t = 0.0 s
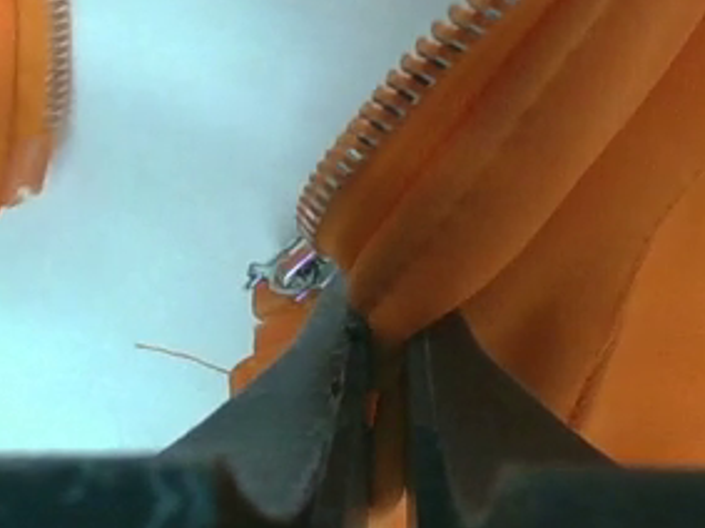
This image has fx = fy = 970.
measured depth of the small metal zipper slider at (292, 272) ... 20 centimetres.
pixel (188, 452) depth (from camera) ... 8 centimetres.
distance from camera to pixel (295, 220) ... 20 centimetres.
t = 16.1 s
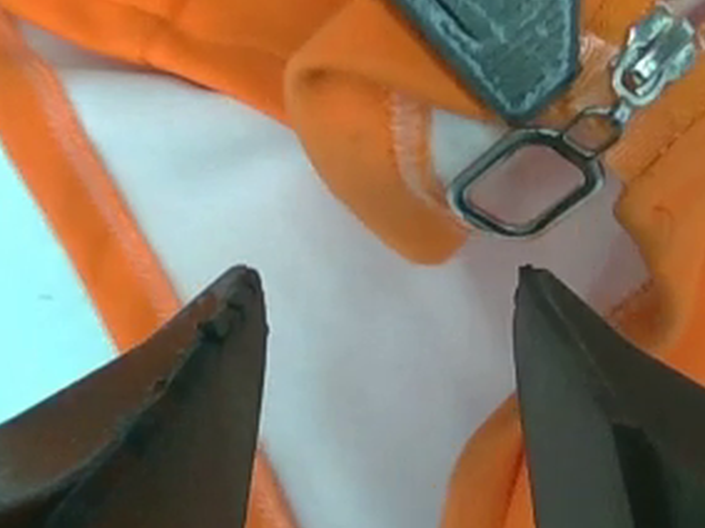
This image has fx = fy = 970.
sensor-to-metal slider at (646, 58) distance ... 14 centimetres.
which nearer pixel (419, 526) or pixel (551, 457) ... Pixel (551, 457).
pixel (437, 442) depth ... 27 centimetres.
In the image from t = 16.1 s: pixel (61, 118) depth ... 29 centimetres.
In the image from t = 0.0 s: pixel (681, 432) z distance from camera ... 18 centimetres.
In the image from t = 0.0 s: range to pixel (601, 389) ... 18 centimetres.
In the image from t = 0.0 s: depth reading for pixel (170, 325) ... 21 centimetres.
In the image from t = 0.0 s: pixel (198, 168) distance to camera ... 20 centimetres.
